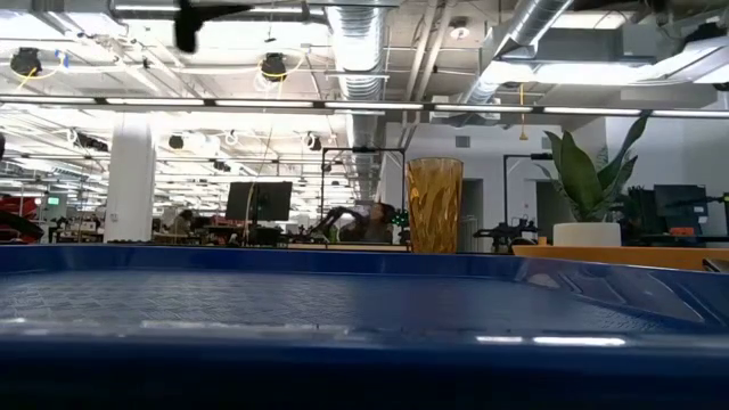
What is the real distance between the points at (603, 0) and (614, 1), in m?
0.014
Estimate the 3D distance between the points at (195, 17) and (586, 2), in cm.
51.6
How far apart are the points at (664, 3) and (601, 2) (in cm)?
7.8
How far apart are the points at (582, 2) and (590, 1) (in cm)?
1.0
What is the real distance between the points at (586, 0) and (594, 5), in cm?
1.3
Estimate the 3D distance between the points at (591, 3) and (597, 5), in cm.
0.8
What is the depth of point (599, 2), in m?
0.492
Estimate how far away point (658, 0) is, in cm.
47.9
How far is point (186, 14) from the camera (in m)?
0.468
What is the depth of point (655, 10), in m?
0.492
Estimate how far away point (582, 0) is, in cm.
50.6
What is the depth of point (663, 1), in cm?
48.1
